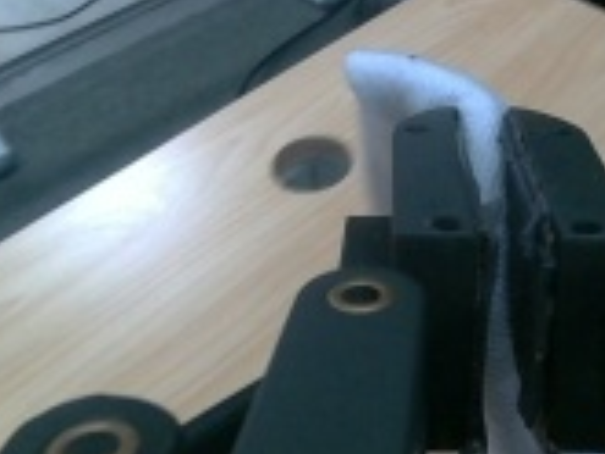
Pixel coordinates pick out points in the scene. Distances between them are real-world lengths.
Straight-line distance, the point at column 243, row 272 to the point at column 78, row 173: 116 cm.
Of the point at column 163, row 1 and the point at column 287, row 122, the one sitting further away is the point at column 163, row 1.
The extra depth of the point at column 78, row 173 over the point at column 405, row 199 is 144 cm.
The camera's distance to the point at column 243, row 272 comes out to 44 cm.
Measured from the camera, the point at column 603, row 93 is 48 cm away.
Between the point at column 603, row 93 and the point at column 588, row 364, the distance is 44 cm.
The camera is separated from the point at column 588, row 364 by 8 cm.
